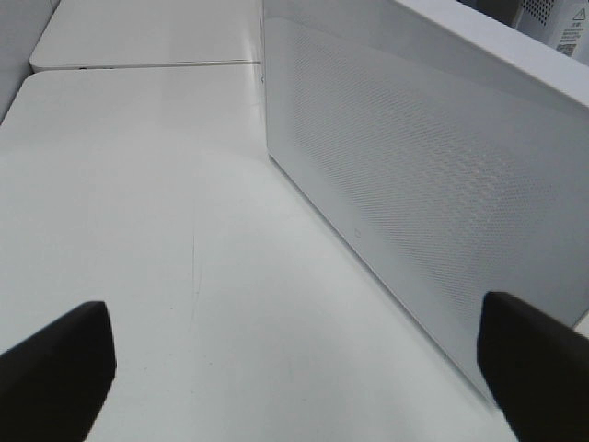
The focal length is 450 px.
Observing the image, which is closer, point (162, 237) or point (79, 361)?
point (79, 361)

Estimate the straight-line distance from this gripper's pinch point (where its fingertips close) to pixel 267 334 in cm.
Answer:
28.4

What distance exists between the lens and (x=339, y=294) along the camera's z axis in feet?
1.38

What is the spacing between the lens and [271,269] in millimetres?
437

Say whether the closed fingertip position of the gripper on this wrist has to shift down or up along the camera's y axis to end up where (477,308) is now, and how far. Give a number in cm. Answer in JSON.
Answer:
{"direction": "down", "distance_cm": 4.3}

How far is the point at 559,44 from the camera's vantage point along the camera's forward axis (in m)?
0.46

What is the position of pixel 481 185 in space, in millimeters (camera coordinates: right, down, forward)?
(111, -9, 269)

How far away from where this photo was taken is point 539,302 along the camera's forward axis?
10.39 inches

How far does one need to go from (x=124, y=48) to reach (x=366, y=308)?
55.1 centimetres

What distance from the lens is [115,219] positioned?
477 mm

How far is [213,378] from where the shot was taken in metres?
0.37

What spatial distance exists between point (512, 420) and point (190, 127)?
1.732 ft

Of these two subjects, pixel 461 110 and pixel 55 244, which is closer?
pixel 461 110

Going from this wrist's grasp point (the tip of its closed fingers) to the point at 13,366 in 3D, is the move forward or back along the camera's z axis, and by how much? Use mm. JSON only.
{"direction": "back", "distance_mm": 36}

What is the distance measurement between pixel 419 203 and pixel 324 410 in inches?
6.82

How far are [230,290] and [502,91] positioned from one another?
0.29m

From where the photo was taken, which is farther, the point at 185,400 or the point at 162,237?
the point at 162,237

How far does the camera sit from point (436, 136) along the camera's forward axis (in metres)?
0.28

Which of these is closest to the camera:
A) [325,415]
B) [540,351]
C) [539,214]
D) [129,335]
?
[540,351]

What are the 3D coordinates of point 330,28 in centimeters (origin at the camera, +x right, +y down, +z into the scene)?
(2.8, -12.8, 33.8)

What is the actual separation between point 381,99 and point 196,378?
0.848ft

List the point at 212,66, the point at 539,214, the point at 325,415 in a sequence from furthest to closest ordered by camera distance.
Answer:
the point at 212,66 > the point at 325,415 > the point at 539,214

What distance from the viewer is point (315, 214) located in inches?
19.10

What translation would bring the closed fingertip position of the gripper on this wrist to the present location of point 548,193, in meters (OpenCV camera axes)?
(0.130, -0.035, 0.113)

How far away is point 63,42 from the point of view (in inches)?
28.10

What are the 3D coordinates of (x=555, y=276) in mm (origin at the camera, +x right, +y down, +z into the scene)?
(142, 41, 249)

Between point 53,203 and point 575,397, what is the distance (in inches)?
20.12
